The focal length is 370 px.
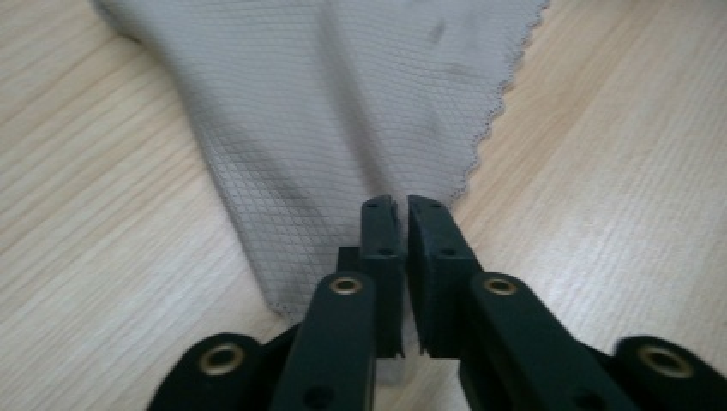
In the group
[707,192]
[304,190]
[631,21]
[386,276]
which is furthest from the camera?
[631,21]

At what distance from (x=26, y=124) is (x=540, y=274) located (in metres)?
0.198

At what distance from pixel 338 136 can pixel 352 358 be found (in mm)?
90

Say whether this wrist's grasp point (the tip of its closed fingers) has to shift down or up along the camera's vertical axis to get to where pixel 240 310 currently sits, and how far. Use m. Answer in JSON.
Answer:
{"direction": "down", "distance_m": 0.026}

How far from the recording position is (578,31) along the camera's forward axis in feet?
0.549

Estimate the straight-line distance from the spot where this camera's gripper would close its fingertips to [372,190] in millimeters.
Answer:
15

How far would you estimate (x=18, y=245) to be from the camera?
0.408 feet

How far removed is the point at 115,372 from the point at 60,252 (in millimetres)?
46

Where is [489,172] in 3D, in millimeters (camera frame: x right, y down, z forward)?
(47, -13, 139)

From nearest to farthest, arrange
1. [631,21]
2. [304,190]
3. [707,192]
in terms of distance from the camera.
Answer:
1. [304,190]
2. [707,192]
3. [631,21]

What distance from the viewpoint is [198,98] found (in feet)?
0.430

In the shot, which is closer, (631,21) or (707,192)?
(707,192)

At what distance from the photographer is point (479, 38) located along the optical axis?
164mm

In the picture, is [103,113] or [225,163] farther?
[103,113]

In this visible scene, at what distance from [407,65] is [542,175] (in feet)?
0.228

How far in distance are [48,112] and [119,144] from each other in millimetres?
34

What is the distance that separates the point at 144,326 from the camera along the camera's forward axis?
115 mm

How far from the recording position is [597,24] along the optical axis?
0.169 meters

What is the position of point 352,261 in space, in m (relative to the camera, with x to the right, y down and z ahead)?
(-0.003, 0.013, 0.087)

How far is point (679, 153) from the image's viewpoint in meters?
0.143

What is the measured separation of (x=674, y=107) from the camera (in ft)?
0.499

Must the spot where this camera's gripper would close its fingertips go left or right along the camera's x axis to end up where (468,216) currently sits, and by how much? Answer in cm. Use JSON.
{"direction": "right", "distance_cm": 2.8}

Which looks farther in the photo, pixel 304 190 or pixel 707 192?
pixel 707 192

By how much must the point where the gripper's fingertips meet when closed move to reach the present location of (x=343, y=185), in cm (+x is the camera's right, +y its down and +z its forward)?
(-1.6, -1.4, 0.5)

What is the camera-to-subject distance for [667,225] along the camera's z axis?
0.433 ft

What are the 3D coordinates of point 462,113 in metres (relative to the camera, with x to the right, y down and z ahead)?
(0.039, -0.037, 0.148)

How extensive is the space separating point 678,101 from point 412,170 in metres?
0.123
